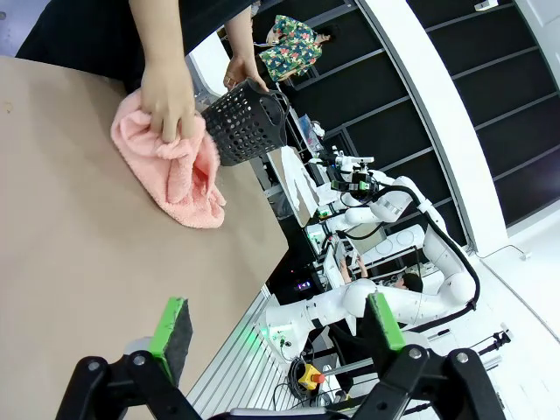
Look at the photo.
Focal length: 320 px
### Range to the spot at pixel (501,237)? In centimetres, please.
~422.6 cm

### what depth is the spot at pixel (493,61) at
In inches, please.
~142.8 in

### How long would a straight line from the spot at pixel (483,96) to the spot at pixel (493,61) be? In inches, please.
~24.6 in

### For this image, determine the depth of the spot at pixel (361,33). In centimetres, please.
~417.7 cm

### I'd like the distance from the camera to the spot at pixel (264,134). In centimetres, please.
~84.3 cm

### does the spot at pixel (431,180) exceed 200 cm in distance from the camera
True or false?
true

